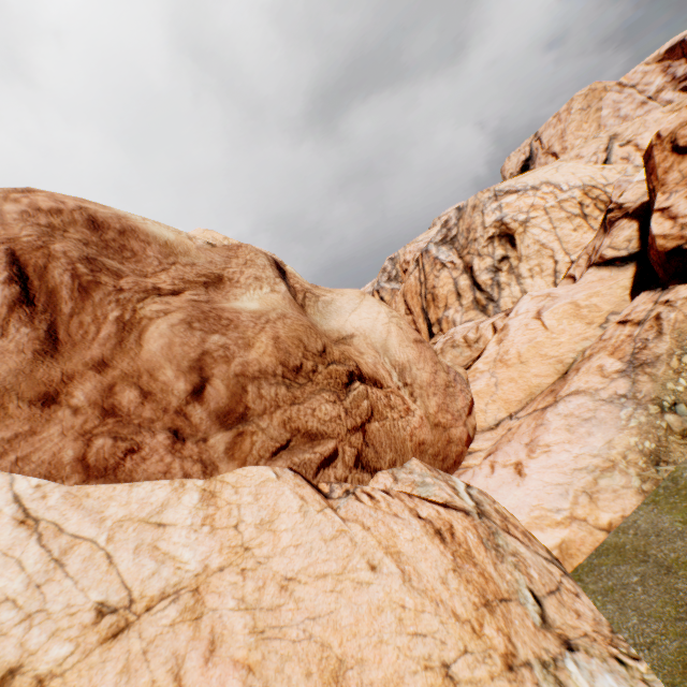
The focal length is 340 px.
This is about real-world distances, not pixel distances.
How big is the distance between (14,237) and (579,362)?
15896 millimetres

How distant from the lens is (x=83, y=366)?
21.2ft

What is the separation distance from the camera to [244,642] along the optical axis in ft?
14.8

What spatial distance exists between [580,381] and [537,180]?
21.4m

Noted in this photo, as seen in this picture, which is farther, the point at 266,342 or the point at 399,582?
the point at 266,342

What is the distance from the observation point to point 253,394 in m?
7.79

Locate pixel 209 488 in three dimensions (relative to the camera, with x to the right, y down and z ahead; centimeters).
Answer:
(-259, 281, 664)

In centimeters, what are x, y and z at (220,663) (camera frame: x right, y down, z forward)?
(-152, 397, 425)

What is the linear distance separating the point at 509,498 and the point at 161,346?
9.43 m

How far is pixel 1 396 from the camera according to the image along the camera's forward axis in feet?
18.5

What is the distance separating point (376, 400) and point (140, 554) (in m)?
6.29

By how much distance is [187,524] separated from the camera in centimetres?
596

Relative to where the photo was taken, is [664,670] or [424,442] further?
[424,442]

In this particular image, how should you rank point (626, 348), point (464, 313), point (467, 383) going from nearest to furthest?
point (626, 348) < point (467, 383) < point (464, 313)

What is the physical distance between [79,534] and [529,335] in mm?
15137

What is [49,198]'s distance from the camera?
820cm

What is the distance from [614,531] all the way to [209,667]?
8882mm

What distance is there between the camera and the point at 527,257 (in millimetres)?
25188

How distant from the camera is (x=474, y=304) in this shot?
27.5m

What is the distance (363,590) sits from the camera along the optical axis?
5273mm

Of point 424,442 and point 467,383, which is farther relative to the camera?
point 467,383

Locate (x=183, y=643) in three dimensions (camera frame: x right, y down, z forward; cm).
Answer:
(-205, 384, 440)

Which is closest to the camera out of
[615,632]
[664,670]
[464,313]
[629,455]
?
[664,670]
